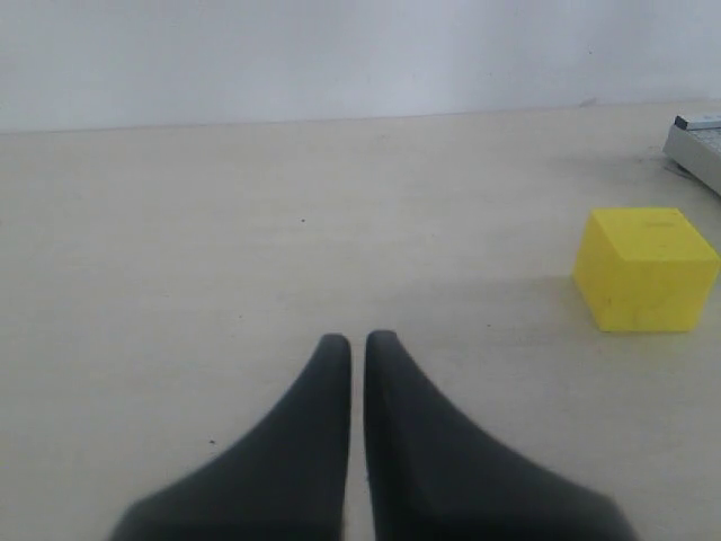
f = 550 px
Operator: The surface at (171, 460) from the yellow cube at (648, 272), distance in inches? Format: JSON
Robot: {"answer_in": 11.7}
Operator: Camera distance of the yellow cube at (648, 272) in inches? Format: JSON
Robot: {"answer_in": 13.6}
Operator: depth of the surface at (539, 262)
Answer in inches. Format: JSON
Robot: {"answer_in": 17.2}
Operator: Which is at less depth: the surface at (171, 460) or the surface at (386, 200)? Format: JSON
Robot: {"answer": "surface at (171, 460)"}
